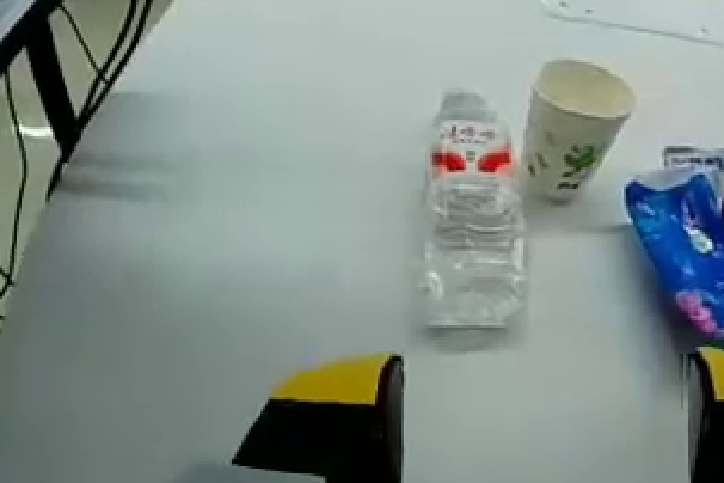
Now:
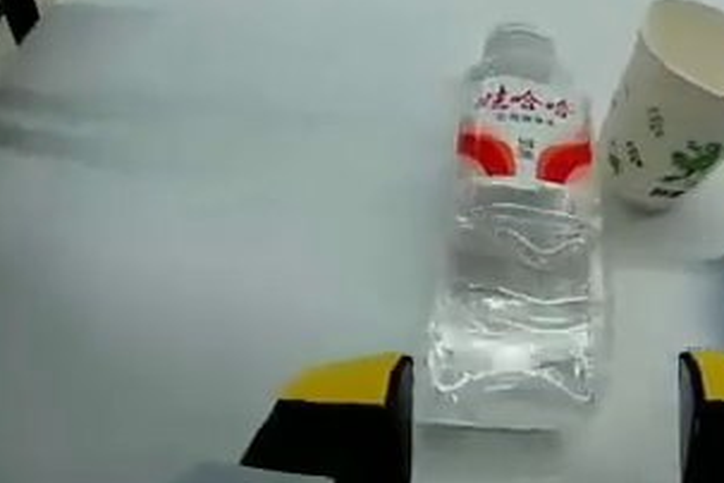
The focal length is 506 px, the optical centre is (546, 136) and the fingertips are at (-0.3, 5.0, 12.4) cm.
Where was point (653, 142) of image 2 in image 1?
[551, 151]
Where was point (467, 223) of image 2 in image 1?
[438, 209]
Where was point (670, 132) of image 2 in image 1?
[559, 143]
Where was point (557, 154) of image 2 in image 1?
[490, 158]
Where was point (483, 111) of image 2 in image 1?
[444, 139]
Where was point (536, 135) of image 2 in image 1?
[476, 149]
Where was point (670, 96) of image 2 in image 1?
[557, 122]
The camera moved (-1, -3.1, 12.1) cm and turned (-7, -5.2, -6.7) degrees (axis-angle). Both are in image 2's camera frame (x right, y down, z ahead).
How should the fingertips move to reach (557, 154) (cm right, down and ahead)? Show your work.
Same point in image 1: (490, 158)
Lens distortion: small
Corrected for the turn = (490, 158) rotated by (7, 5.2, 6.7) degrees = (537, 92)
Shift in y = 92 - 154 = -62 px
Pixels from centre = 92 - 136 = -44 px
Depth = (focal length * move down - pixels from centre * move ahead) / shift = (506 * (-3.1) - (-44) * 12.1) / (-62) = (-1568.6 - (-532.4)) / (-62) = -1036.2 / (-62) = 16.7 cm
Right of the camera = (x - centre x) * depth / focal length = (557 - 546) * 16.7 / 506 = 0.4 cm
Down from the camera = (y - centre y) * depth / focal length = (154 - 136) * 16.7 / 506 = 0.6 cm
Offset = (right, down, depth) - fingertips = (0.4, 0.6, 16.7) - (-0.3, 5.0, 12.4) = (0.7, -4.4, 4.3) cm
Is that point where the fingertips would close? no
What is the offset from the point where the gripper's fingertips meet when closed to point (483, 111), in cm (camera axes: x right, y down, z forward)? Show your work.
Same point in image 1: (444, 139)
Lens distortion: small
Corrected for the turn = (444, 139) rotated by (7, 5.2, 6.7) degrees = (494, 68)
Shift in y = 68 - 111 = -43 px
Pixels from centre = 68 - 136 = -68 px
Depth = (focal length * move down - pixels from centre * move ahead) / shift = (506 * (-3.1) - (-68) * 12.1) / (-43) = (-1568.6 - (-822.8)) / (-43) = -745.8 / (-43) = 17.3 cm
Right of the camera = (x - centre x) * depth / focal length = (483 - 546) * 17.3 / 506 = -2.2 cm
Down from the camera = (y - centre y) * depth / focal length = (111 - 136) * 17.3 / 506 = -0.9 cm
Offset = (right, down, depth) - fingertips = (-2.2, -0.9, 17.3) - (-0.3, 5.0, 12.4) = (-1.9, -5.9, 4.9) cm
Is that point where the fingertips would close? no
